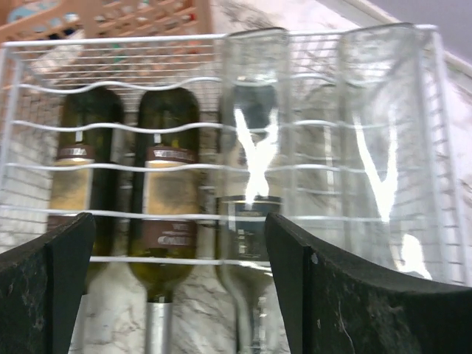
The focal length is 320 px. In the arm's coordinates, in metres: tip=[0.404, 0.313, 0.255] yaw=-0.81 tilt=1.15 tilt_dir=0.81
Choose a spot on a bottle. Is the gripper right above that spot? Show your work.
Bottle: at (165, 191)
Where the gripper would land: (209, 249)
Gap right in the picture ≈ -0.037 m
Gap up in the picture ≈ 0.052 m
Picture right, in the arm's axes = (cos(yaw), sin(yaw)) = (cos(-0.81), sin(-0.81)) = (0.689, -0.724)
Picture up, in the arm's axes = (-sin(yaw), cos(yaw)) = (0.724, 0.689)
Move = gap right × picture right + gap up × picture up = -0.037 × (0.689, -0.724) + 0.052 × (0.724, 0.689) = (0.012, 0.063) m
Goal = tip + move = (0.404, 0.313) + (0.012, 0.063) = (0.416, 0.376) m
Length of the move = √(0.012² + 0.063²) = 0.064 m
Lined up (within 0.02 m)? 0.064 ≥ 0.02, so no
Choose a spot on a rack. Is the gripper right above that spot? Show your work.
Rack: at (32, 136)
Where the gripper would land: (209, 249)
Gap right in the picture ≈ -0.239 m
Gap up in the picture ≈ 0.153 m
Picture right, in the arm's axes = (cos(yaw), sin(yaw)) = (cos(-0.81), sin(-0.81)) = (0.689, -0.724)
Picture up, in the arm's axes = (-sin(yaw), cos(yaw)) = (0.724, 0.689)
Move = gap right × picture right + gap up × picture up = -0.239 × (0.689, -0.724) + 0.153 × (0.724, 0.689) = (-0.054, 0.278) m
Goal = tip + move = (0.404, 0.313) + (-0.054, 0.278) = (0.350, 0.591) m
Length of the move = √((-0.054)² + 0.278²) = 0.283 m
Lined up (within 0.02 m)? 0.283 ≥ 0.02, so no
